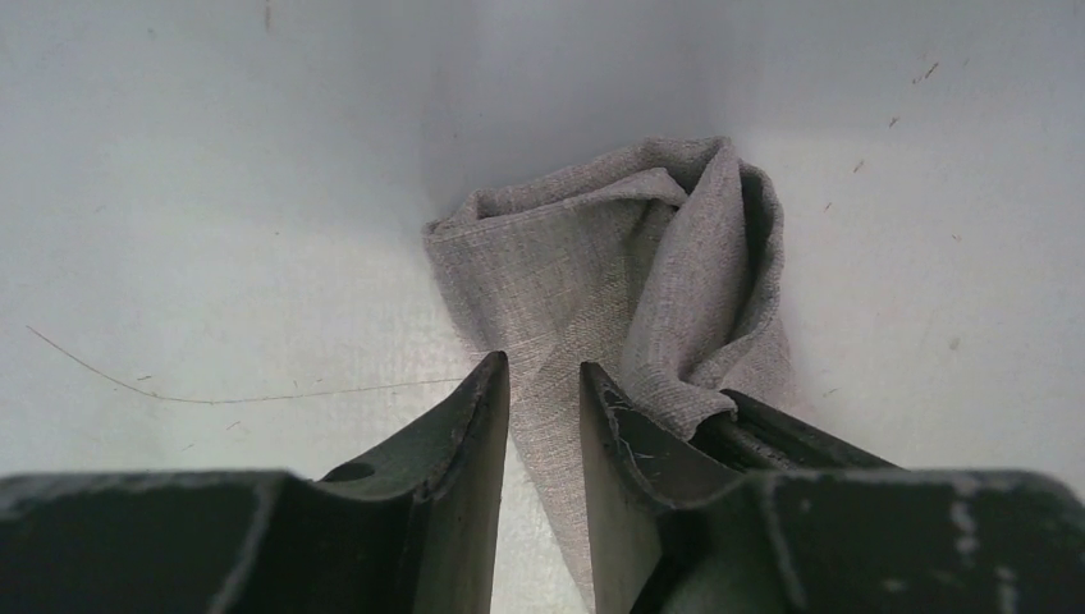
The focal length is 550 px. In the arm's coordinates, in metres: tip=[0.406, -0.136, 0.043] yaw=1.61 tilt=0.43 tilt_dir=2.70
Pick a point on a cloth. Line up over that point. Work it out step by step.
Cloth: pixel (608, 262)
Spot straight below the gripper: (528, 343)
Offset right in the picture ≈ 0.024 m
Offset up in the picture ≈ 0.024 m
Picture right, in the arm's axes = (cos(yaw), sin(yaw)) = (cos(1.61), sin(1.61)) = (-0.039, 0.999)
Picture up, in the arm's axes = (-sin(yaw), cos(yaw)) = (-0.999, -0.039)
Move = offset right × picture right + offset up × picture up = 0.024 × (-0.039, 0.999) + 0.024 × (-0.999, -0.039) = (-0.025, 0.023) m
Goal = tip + move = (0.406, -0.136) + (-0.025, 0.023) = (0.381, -0.113) m
Length of the move = √((-0.025)² + 0.023²) = 0.034 m
Lined up before moving (within 0.02 m)? 0.034 ≥ 0.02, so no
